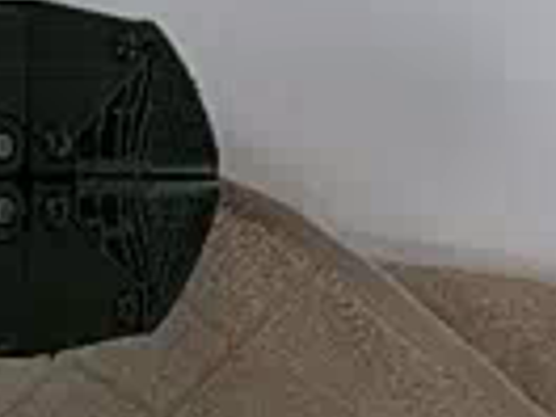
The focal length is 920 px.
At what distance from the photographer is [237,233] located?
27.6cm

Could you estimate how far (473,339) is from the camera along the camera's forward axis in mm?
289

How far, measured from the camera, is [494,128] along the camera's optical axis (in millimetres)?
307

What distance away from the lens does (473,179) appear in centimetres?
30.1

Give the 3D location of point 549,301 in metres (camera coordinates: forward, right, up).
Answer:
(0.299, 0.091, -0.032)

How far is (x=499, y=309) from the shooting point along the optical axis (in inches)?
11.58

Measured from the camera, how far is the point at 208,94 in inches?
11.21

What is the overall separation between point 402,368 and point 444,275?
0.033m

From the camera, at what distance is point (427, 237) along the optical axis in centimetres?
29.4

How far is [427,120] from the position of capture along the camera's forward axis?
0.987ft

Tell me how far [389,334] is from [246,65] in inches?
3.66

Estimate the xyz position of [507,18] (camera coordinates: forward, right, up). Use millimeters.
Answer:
(315, 81, 68)

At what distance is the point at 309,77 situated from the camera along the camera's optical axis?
29.3 cm

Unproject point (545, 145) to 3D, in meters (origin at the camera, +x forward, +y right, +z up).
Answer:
(0.311, 0.093, 0.022)

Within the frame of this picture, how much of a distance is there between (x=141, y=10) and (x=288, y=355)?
0.360 feet

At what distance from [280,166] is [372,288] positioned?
4.7cm

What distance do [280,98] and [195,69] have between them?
0.085 ft

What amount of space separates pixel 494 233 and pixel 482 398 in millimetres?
55
